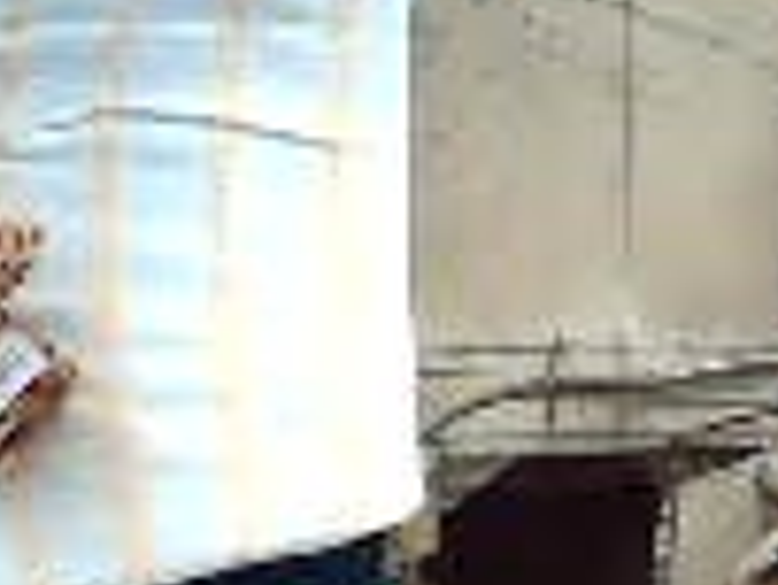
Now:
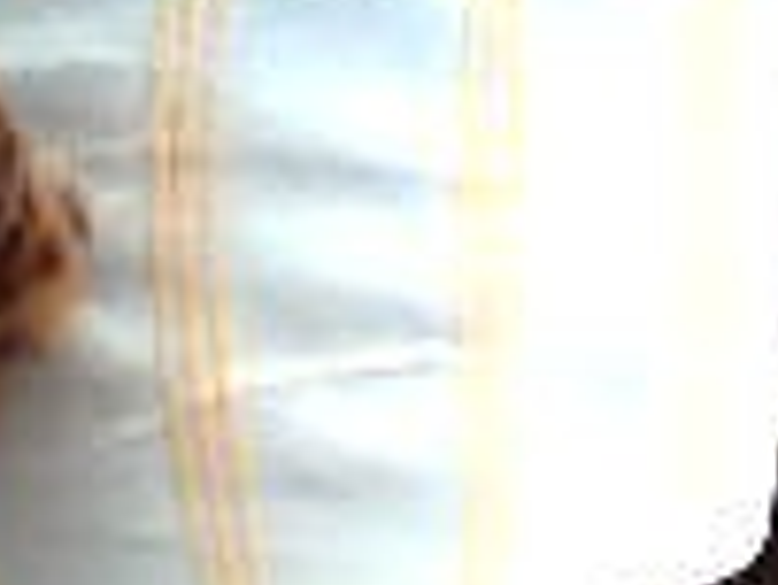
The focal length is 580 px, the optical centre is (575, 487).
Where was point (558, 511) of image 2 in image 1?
[277, 479]
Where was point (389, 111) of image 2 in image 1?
[185, 314]
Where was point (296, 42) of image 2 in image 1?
[147, 291]
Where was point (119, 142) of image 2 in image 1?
[87, 335]
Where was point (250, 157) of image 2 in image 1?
[135, 338]
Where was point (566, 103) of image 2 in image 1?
[260, 297]
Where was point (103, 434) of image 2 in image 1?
[85, 443]
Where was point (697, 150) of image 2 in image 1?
[332, 303]
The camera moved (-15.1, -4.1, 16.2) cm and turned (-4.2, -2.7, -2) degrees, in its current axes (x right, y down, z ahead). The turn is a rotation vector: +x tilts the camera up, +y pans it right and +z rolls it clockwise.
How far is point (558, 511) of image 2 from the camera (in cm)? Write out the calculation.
Same point in image 1: (277, 479)
Lens distortion: too large to triangulate
Depth by eye ≈ 15.7 cm
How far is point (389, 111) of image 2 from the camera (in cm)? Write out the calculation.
Same point in image 1: (185, 314)
Lens distortion: too large to triangulate
Depth by eye ≈ 10.3 cm
